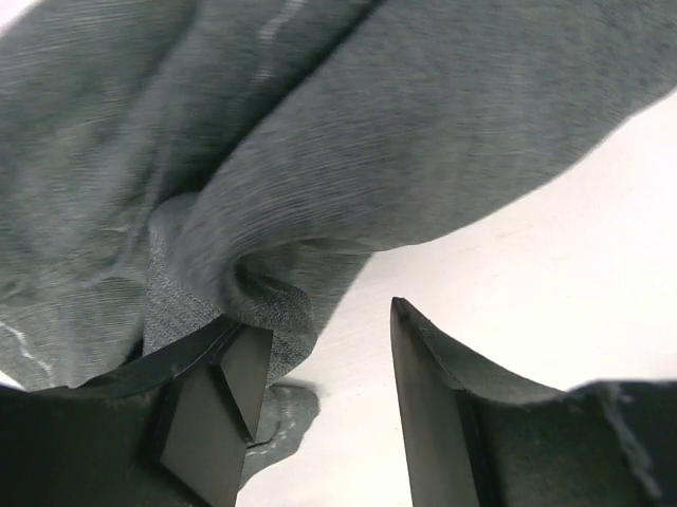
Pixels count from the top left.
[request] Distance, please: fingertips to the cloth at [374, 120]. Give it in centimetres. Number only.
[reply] 6.2
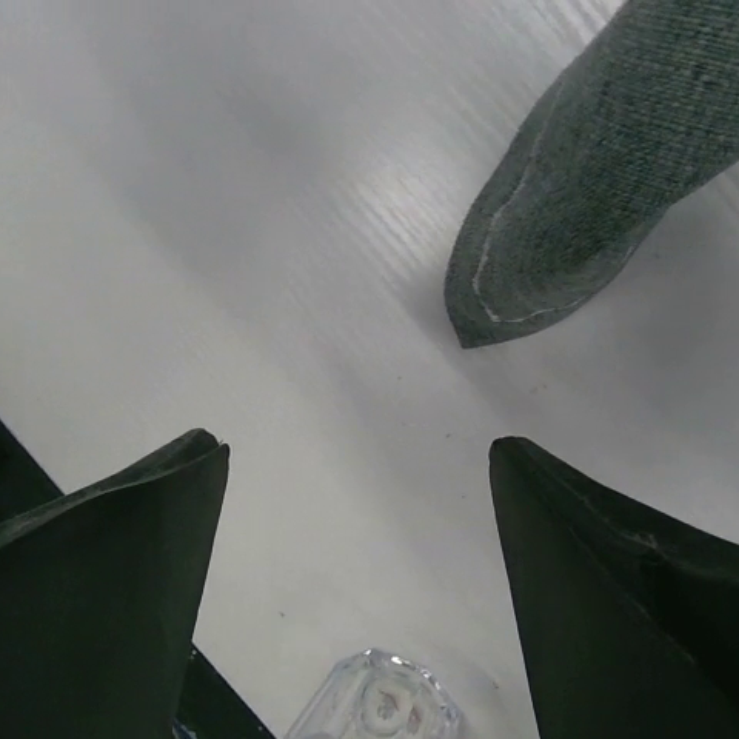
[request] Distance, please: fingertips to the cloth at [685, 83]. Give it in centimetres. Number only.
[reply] 10.1
